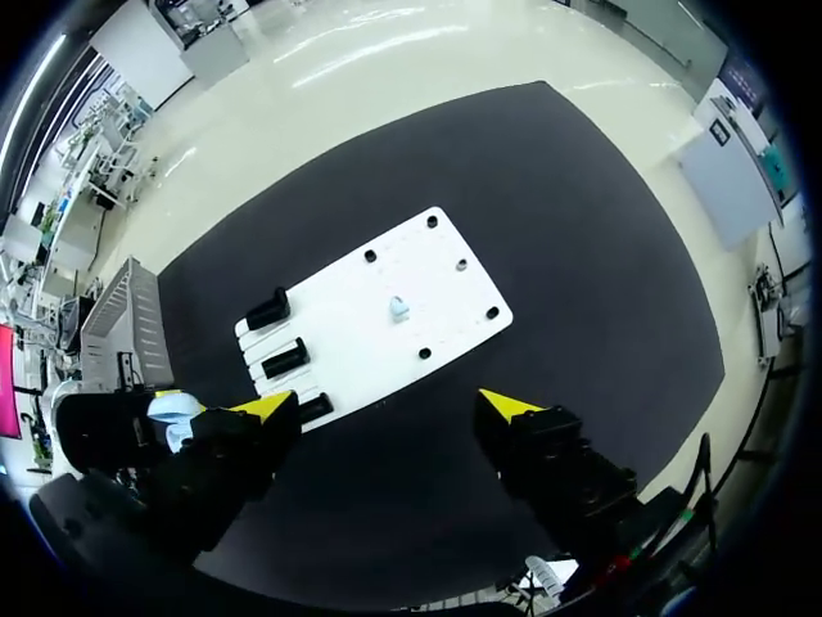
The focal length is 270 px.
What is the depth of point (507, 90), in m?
0.357
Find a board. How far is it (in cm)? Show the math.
Pixel: (443, 256)
Opposite edges: (332, 264), (404, 387)
Size in the image = √((404 − 332)² + (387 − 264)²) = 143 px
Real size ≈ 15.8 cm
Distance from the camera = focal length × real size ÷ size in the image = 270 × 15.8 ÷ 143 = 29.8 cm
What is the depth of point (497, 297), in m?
0.273
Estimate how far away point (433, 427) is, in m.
0.258
